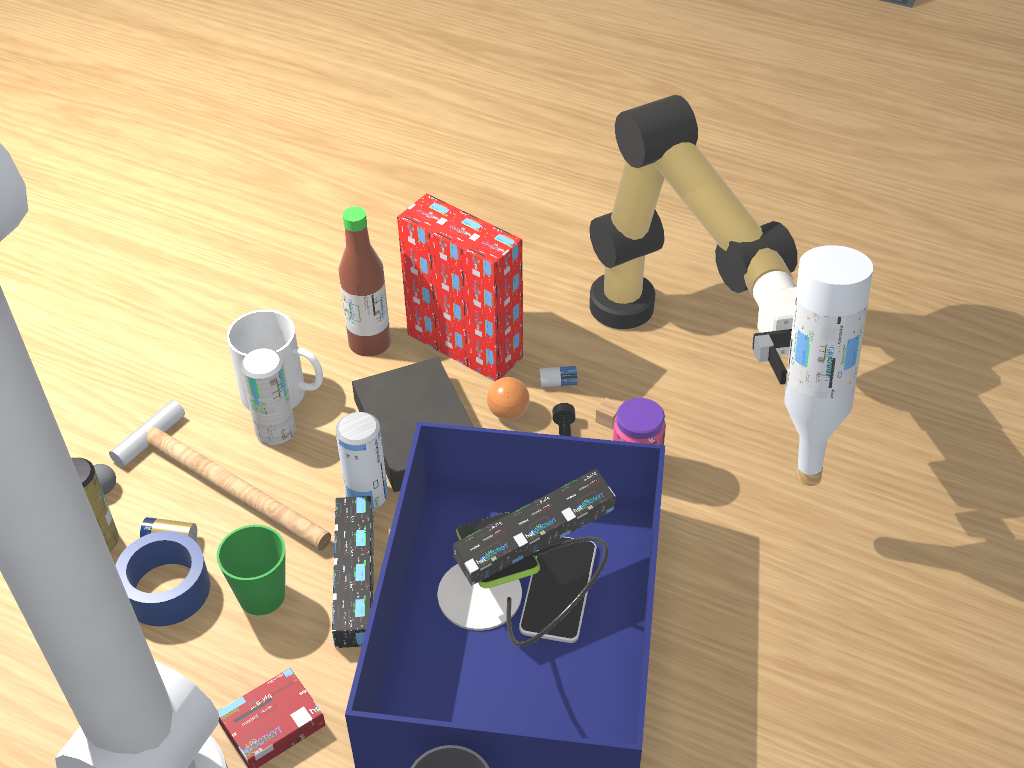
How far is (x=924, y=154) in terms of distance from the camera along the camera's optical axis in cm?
217.8

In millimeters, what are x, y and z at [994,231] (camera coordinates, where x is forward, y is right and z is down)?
(2045, 735, -232)

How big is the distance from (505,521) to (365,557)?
0.186m

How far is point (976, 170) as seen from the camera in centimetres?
214.8

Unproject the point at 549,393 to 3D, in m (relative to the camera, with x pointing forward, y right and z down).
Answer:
(1.822, 0.051, 0.013)

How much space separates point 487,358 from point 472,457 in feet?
0.668

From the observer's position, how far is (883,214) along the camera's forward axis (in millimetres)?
2075

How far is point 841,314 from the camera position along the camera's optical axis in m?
1.407

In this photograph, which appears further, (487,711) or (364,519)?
(364,519)

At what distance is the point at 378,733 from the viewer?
137.5 cm

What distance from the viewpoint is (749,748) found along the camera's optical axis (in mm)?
1457

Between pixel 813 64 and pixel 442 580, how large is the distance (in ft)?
4.122

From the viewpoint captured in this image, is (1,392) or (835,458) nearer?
(1,392)

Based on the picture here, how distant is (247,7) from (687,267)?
1.054 metres

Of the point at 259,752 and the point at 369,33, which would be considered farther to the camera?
the point at 369,33

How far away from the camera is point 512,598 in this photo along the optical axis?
1.585 metres

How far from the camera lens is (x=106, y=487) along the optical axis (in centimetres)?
168.7
